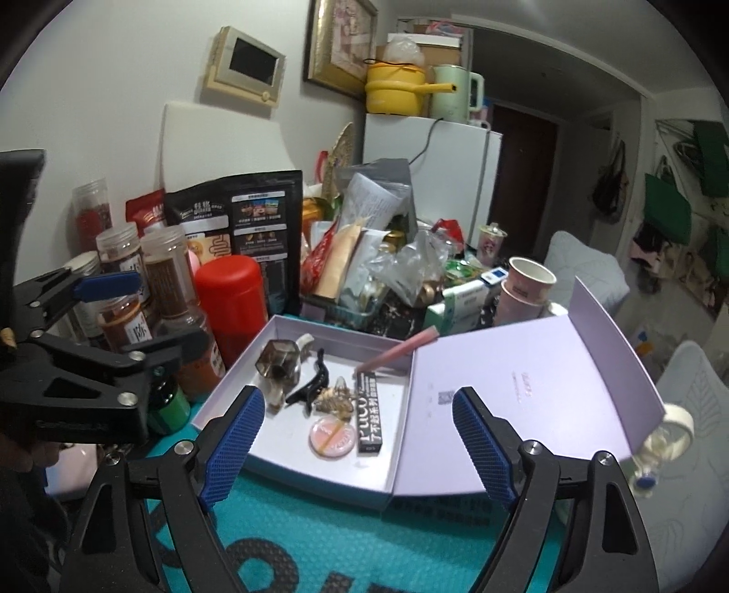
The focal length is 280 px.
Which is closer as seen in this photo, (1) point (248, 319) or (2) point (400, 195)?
(1) point (248, 319)

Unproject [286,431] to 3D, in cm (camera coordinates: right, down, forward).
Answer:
(-8.9, 14.9, 31.8)

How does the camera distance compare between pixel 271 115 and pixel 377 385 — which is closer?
pixel 377 385

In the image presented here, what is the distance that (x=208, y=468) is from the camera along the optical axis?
6.5 centimetres

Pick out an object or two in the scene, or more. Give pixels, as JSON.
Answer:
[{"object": "open box", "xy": [255, 452]}]

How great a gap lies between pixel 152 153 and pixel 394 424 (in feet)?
1.852

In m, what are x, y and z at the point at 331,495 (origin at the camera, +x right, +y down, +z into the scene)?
(-0.028, 0.190, 0.244)

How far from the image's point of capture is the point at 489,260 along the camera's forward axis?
77.4cm

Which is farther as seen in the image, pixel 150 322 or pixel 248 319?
pixel 248 319

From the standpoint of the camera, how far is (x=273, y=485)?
0.257 meters

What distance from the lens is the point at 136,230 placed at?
24.9 cm

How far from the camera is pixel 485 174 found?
85.2 centimetres

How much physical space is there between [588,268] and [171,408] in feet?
3.067

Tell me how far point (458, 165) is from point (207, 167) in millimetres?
821

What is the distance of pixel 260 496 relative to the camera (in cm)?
24.2

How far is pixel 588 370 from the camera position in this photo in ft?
0.723

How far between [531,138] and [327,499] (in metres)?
4.034

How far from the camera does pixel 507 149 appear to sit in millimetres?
2822
